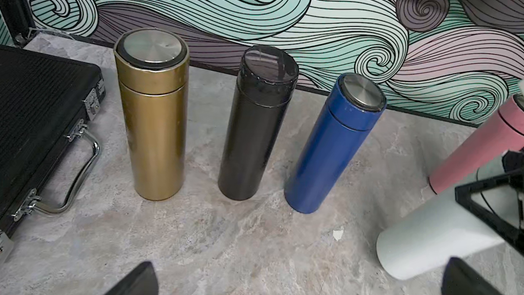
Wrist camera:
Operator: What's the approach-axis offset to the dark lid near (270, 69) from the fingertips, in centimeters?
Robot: 21.7
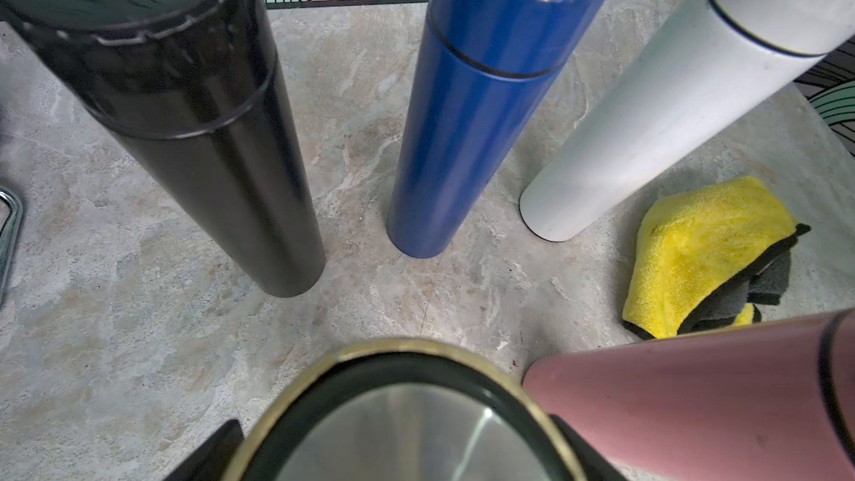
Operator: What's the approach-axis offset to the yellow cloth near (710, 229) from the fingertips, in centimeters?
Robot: 19.7
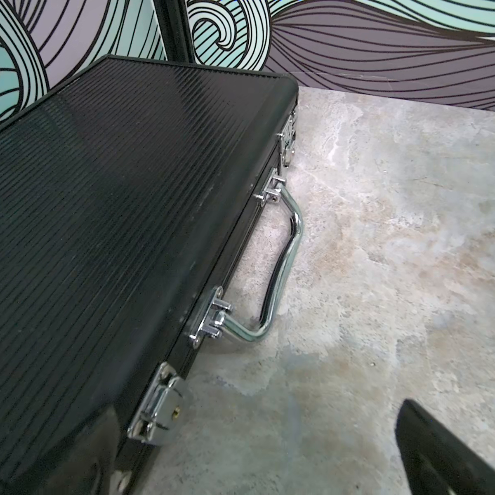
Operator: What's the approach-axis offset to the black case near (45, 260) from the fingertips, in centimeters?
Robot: 6.3
